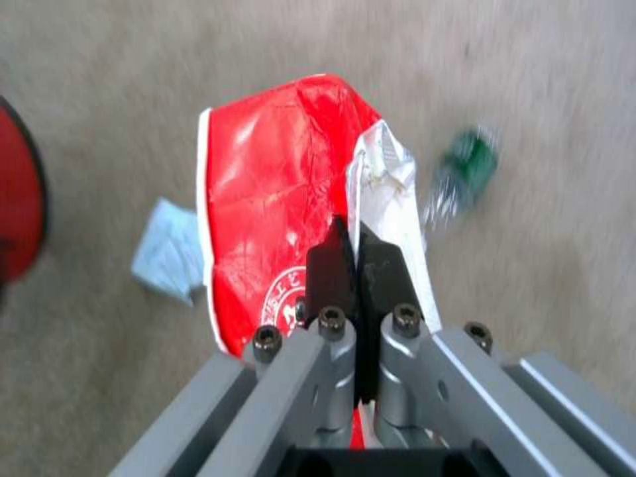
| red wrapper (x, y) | 265,193 |
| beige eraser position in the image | Beige eraser not found |
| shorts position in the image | Not in frame |
